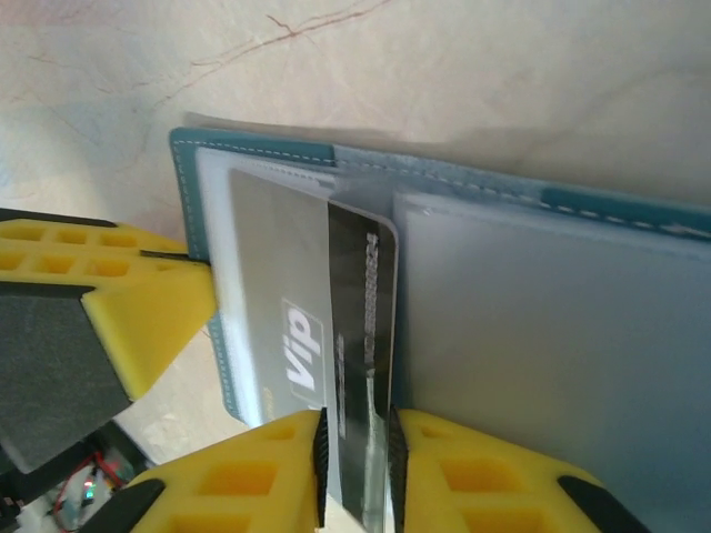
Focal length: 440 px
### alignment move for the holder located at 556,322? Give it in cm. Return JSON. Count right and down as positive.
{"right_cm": 3.1, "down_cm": -3.5}

